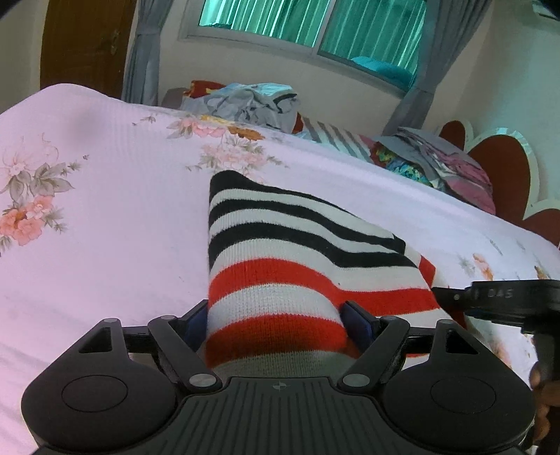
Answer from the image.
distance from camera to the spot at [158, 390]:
5 centimetres
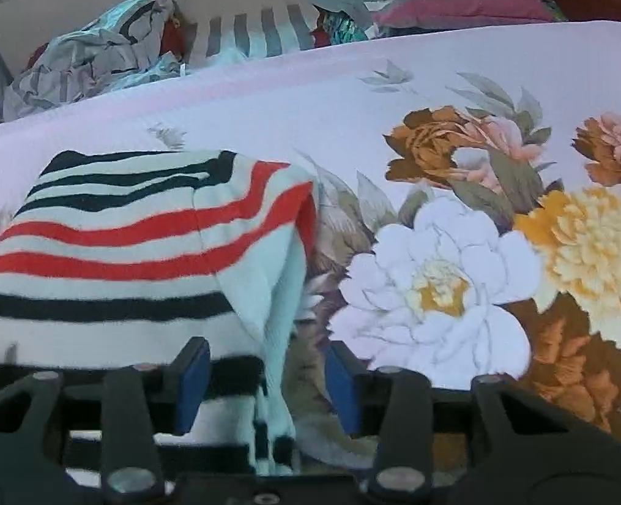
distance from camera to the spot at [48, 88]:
112 centimetres
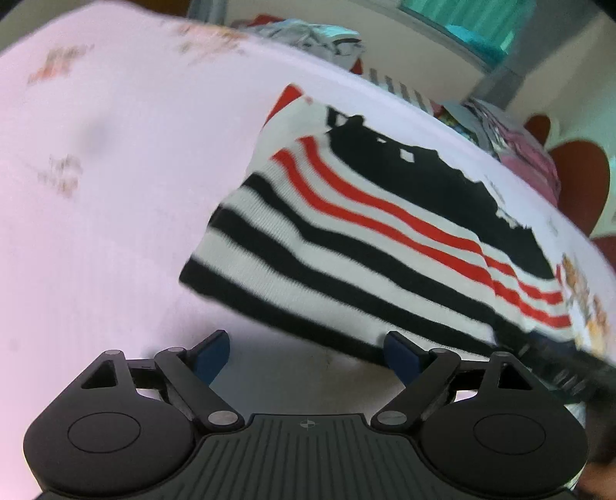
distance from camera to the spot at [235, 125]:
24 centimetres
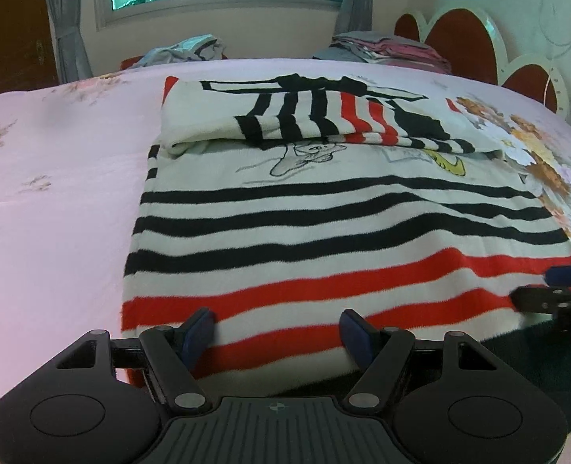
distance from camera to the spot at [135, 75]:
49 centimetres
